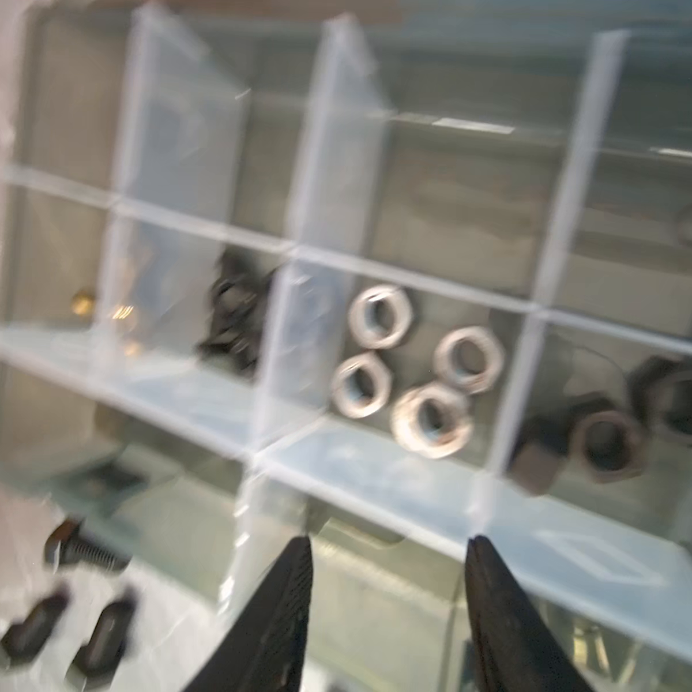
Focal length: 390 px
If a tag for the gripper must sit beside it facing the black nut near column 683, row 405, should it go on the gripper's right or left side? right
If the arm slides the dark screw near column 68, row 549 to the right in the image, does that move it toward or away from the black nut near column 683, row 405? toward
Suppose the image is a map with north at the top. Is the black nut near column 683, row 405 north of the dark screw near column 68, row 549? yes
To stretch a string straight from the camera to one object, which needs the shorter string, the black nut near column 683, row 405 or the dark screw near column 68, row 549? the black nut
Relative to the black nut near column 683, row 405, does the dark screw near column 68, row 549 belong to the background or the foreground of the shot? the background
Scanning sideways across the image, starting from which edge, right or left, would the dark screw near column 68, row 549 turn up later? right
